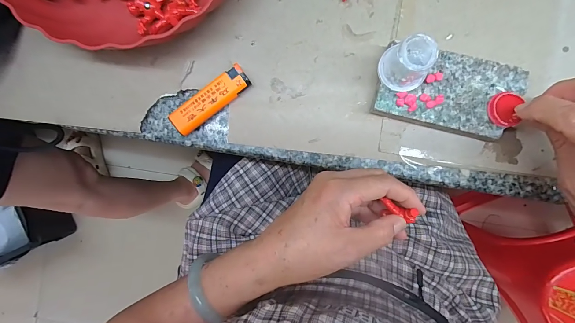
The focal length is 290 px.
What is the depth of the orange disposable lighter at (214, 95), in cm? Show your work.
Edge pixels: (174, 127), (244, 73)
Real size: about 8.1 cm
Size in pixels = sqrt((244 - 174)^2 + (127 - 73)^2) = 88 px
Depth = focal length * real size / size in pixels = 290 * 8.1 / 88 = 26.7 cm
